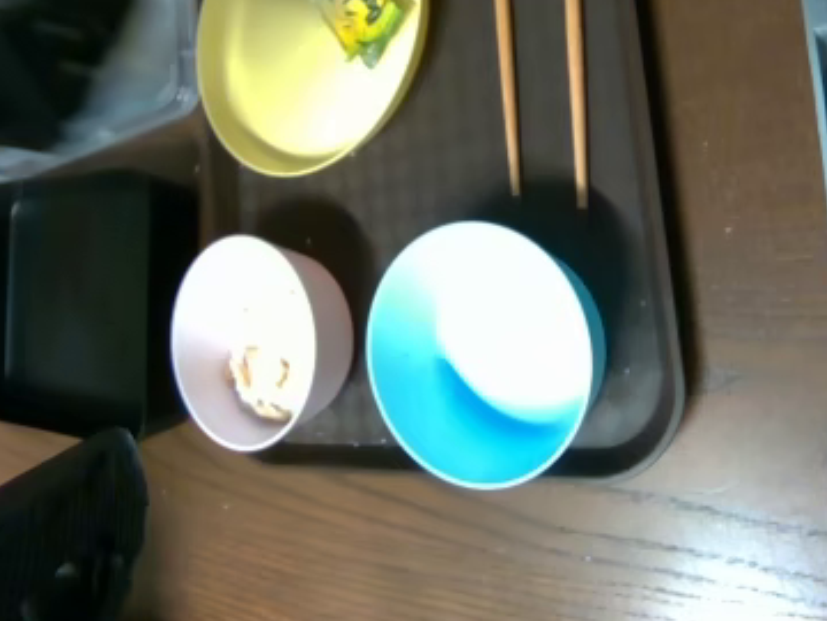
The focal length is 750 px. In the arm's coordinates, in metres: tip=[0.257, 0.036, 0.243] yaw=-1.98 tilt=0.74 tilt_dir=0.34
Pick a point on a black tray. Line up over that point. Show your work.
Black tray: pixel (423, 178)
Where the gripper would land: (800, 347)
Offset right in the picture: about -0.191 m
Offset up in the picture: about 0.084 m
Picture right, in the arm's axes = (cos(yaw), sin(yaw)) = (cos(-1.98), sin(-1.98)) = (-0.398, -0.917)
Picture up, in the arm's axes = (-sin(yaw), cos(yaw)) = (0.917, -0.398)
Move = offset right * picture right + offset up * picture up = -0.191 * (-0.398, -0.917) + 0.084 * (0.917, -0.398) = (0.153, 0.142) m
New position = tip + move = (0.257, 0.036) + (0.153, 0.142) = (0.410, 0.178) m
Length of the move = sqrt(0.153^2 + 0.142^2) = 0.209 m
Already lined up (within 0.02 m)? 0.209 >= 0.02, so no
